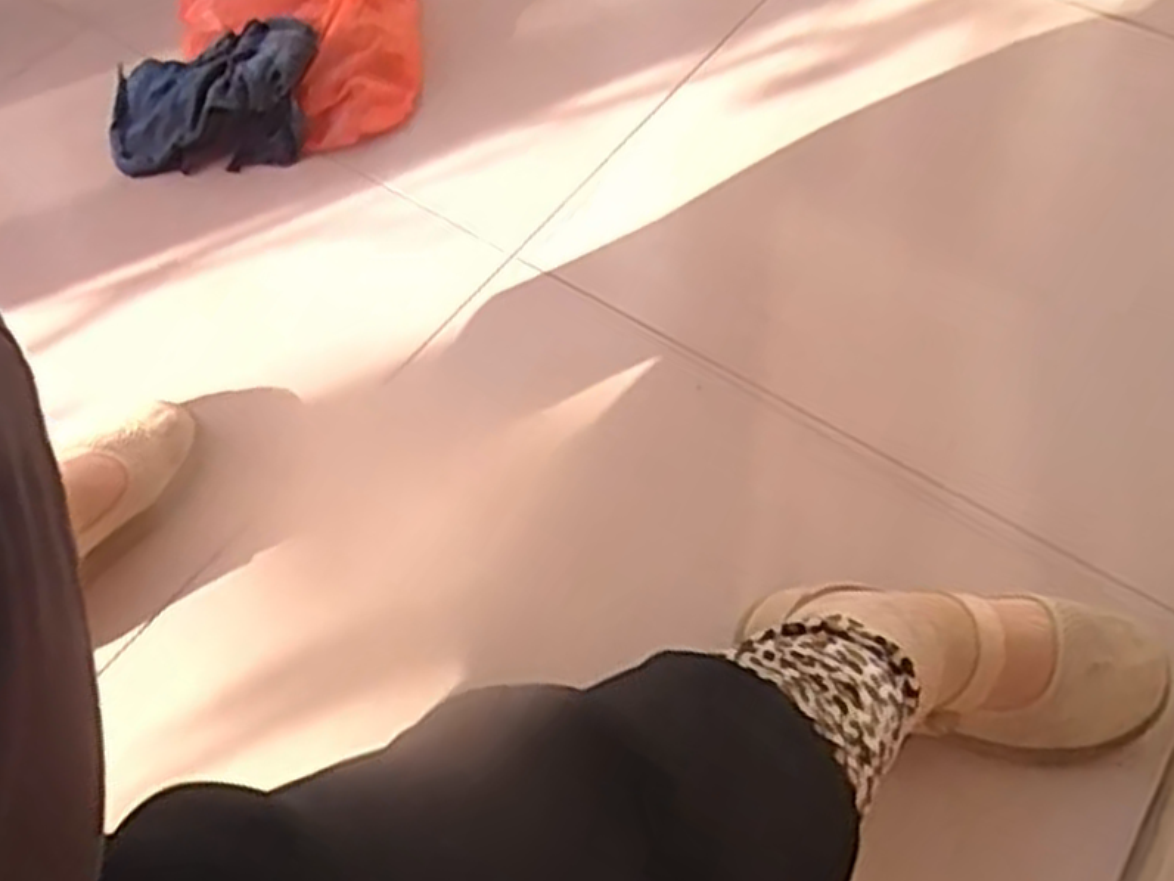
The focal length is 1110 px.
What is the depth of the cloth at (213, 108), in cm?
107.5
